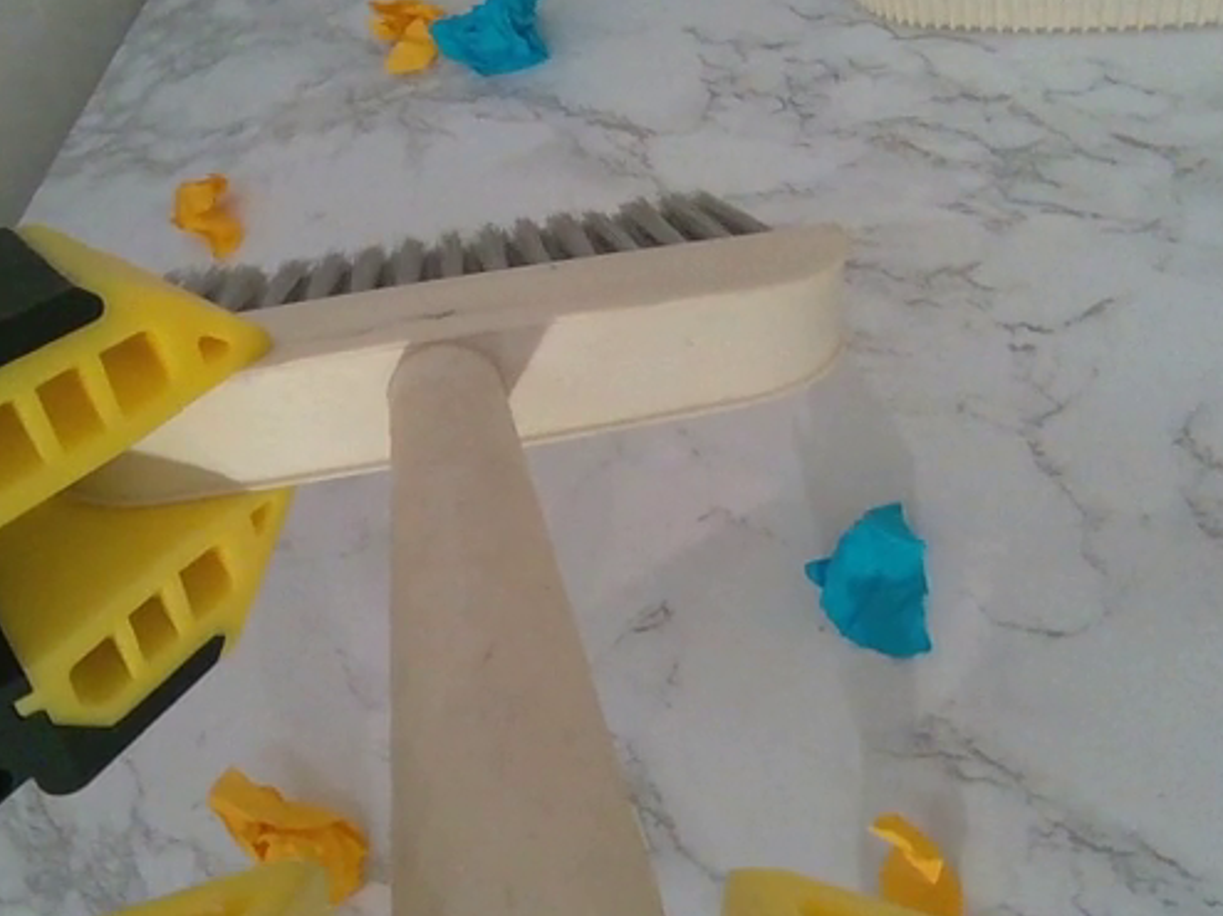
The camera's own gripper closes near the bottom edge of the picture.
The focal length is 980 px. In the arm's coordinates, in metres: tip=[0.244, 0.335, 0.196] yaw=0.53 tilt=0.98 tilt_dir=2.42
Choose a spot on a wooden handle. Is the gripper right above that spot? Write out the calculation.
Wooden handle: pixel (486, 679)
Where the gripper would land: (528, 914)
Gap right in the image ≈ 0.001 m
Gap up in the image ≈ 0.020 m
Image right, in the arm's axes = (cos(yaw), sin(yaw)) = (cos(0.53), sin(0.53)) = (0.863, 0.506)
Image up, in the arm's axes = (-sin(yaw), cos(yaw)) = (-0.506, 0.863)
Move = gap right × image right + gap up × image up = 0.001 × (0.863, 0.506) + 0.020 × (-0.506, 0.863) = (-0.009, 0.018) m
Goal = tip + move = (0.244, 0.335) + (-0.009, 0.018) = (0.235, 0.353) m
Length of the move = √((-0.009)² + 0.018²) = 0.02012 m
Lined up (within 0.02 m)? 0.02012 ≥ 0.02, so no
